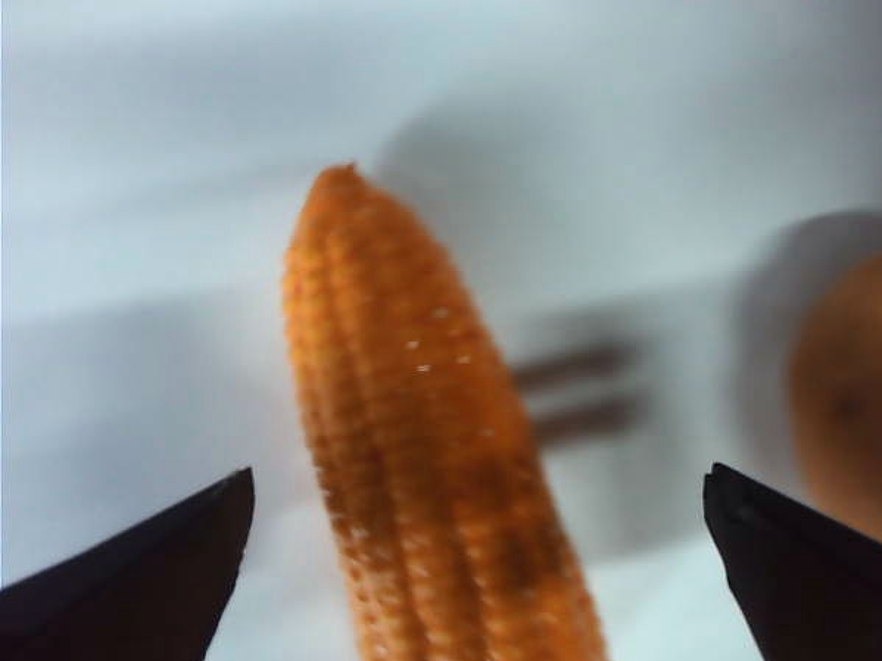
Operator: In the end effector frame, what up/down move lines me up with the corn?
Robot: up: 1.6cm
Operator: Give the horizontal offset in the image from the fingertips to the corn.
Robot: left: 0.6cm
